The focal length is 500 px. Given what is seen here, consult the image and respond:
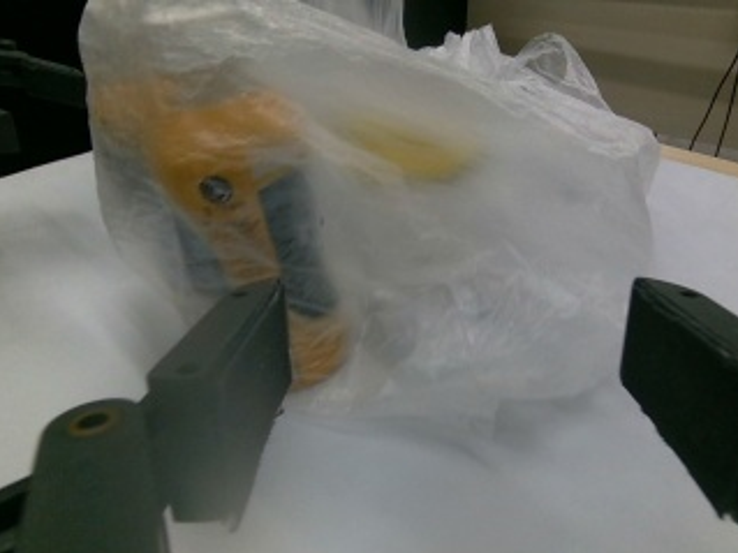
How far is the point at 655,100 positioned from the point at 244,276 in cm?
154.9

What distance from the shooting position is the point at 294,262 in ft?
0.629

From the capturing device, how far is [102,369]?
0.285 meters

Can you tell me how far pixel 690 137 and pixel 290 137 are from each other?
61.07 inches

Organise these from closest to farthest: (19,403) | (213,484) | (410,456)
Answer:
(213,484), (410,456), (19,403)

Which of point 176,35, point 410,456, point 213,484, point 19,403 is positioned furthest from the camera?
point 19,403

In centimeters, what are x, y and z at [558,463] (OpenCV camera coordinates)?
(8.0, 7.9, 20.3)

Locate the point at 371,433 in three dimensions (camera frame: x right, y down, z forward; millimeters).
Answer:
(1, 72, 228)

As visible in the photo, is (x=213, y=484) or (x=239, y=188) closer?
(x=213, y=484)

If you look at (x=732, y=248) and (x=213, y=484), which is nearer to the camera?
(x=213, y=484)

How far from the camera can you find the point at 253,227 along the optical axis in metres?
0.188

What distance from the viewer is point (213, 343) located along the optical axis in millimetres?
74

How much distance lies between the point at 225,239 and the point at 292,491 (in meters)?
0.107

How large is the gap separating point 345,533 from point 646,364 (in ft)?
0.483

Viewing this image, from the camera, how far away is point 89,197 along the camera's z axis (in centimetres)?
46.3

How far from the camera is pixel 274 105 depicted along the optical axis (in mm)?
175

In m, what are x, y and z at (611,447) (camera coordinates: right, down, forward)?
(0.104, 0.073, 0.205)

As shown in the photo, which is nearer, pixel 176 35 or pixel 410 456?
pixel 176 35

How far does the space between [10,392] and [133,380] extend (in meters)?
0.067

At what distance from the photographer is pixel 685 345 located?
0.077 m

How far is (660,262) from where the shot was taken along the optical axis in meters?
0.293

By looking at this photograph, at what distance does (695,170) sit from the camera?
14.77 inches

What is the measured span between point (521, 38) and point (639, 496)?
1657 millimetres
